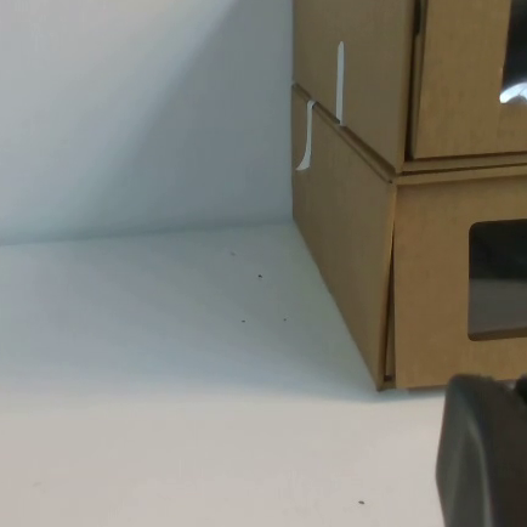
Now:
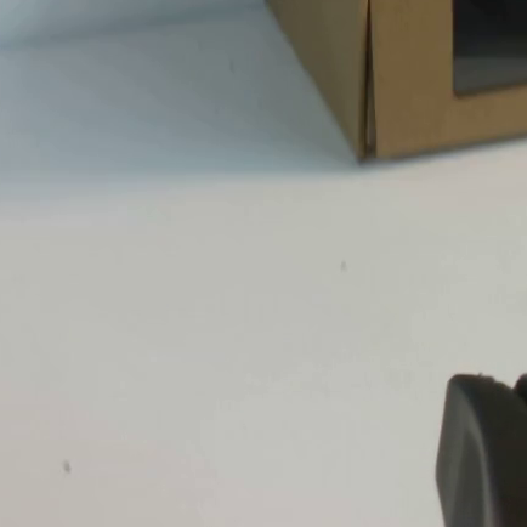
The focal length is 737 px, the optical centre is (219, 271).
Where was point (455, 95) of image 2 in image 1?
[470, 338]
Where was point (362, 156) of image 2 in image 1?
[381, 384]
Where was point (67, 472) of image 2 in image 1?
out of view
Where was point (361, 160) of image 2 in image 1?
[379, 389]
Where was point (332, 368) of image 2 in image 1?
out of view
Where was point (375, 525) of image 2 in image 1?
out of view
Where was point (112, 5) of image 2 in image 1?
[155, 214]
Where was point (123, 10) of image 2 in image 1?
[165, 219]
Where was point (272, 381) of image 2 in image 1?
out of view
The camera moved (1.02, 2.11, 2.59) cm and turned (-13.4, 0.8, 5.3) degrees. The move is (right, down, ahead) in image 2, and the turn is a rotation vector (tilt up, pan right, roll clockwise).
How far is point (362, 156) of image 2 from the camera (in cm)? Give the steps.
Same point in image 1: (381, 384)
Lens distortion: small
Corrected for the turn = (381, 384) rotated by (13.4, -0.8, -5.3) degrees = (371, 196)
Disparity in y = 196 - 156 = 40 px
Pixels from centre = 196 - 271 = -75 px
Depth = (focal length × move down - pixels from centre × move ahead) / disparity = (737 × 2.11 - (-75) × 2.59) / 40 = (1555.07 - (-194.25)) / 40 = 1749.32 / 40 = 43.7 cm
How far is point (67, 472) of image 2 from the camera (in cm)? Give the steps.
Same point in image 1: out of view, so can't triangulate
Depth ≈ 31.0 cm
